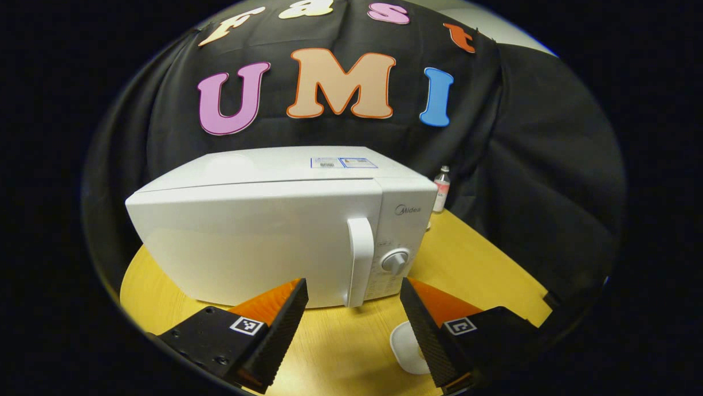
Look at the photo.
How much distance separates the camera from the dial seen at 395,261, in cm? No need to be exact.
From the lens, the dial seen at 395,261 is about 22 centimetres away.

the microwave oven seen at 274,224 further from lens than the wooden table seen at 480,270
no

Are the camera and pixel 370,299 more than 40 centimetres apart?
no

Pixel 418,78 vs pixel 346,271: is the first one farther from the camera?
yes

Estimate the distance between the camera and pixel 369,268. Use cm. No need to be exact.
The z-distance from the camera to pixel 369,268 is 18 centimetres.

Which one is more distant from the lens: pixel 244,140 or pixel 319,322?
When pixel 244,140 and pixel 319,322 are compared by camera distance, the farther is pixel 244,140.

Distance of pixel 424,89 from camera < 120 centimetres?
yes

